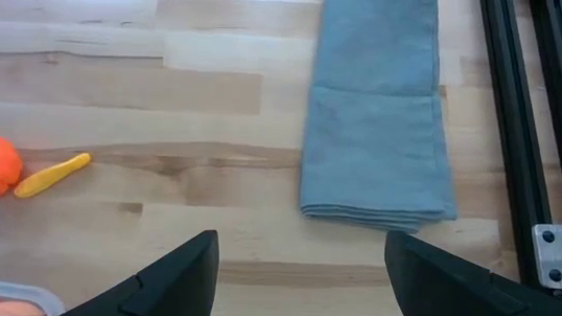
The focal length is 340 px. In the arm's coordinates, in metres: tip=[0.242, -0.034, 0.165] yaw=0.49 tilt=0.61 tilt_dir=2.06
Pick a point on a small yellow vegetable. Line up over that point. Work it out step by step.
Small yellow vegetable: pixel (41, 181)
Spot straight below the gripper: (293, 263)
Error right in the picture ≈ -0.213 m
Error up in the picture ≈ 0.065 m
Picture right, in the arm's axes = (cos(yaw), sin(yaw)) = (cos(0.49), sin(0.49)) = (0.882, 0.471)
Picture up, in the arm's axes = (-sin(yaw), cos(yaw)) = (-0.471, 0.882)
Move = error right × picture right + error up × picture up = -0.213 × (0.882, 0.471) + 0.065 × (-0.471, 0.882) = (-0.218, -0.043) m
Goal = tip + move = (0.242, -0.034) + (-0.218, -0.043) = (0.024, -0.077) m
Distance to move = √((-0.218)² + (-0.043)²) = 0.222 m
Lined up before the move (within 0.02 m)? 0.222 ≥ 0.02, so no
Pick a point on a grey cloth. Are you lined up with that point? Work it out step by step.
Grey cloth: pixel (377, 181)
Spot straight below the gripper: (293, 263)
Error right in the picture ≈ 0.072 m
Error up in the picture ≈ 0.068 m
Picture right, in the arm's axes = (cos(yaw), sin(yaw)) = (cos(0.49), sin(0.49)) = (0.882, 0.471)
Picture up, in the arm's axes = (-sin(yaw), cos(yaw)) = (-0.471, 0.882)
Move = error right × picture right + error up × picture up = 0.072 × (0.882, 0.471) + 0.068 × (-0.471, 0.882) = (0.031, 0.094) m
Goal = tip + move = (0.242, -0.034) + (0.031, 0.094) = (0.273, 0.060) m
Distance to move = √(0.031² + 0.094²) = 0.099 m
Lined up (within 0.02 m)? 0.099 ≥ 0.02, so no
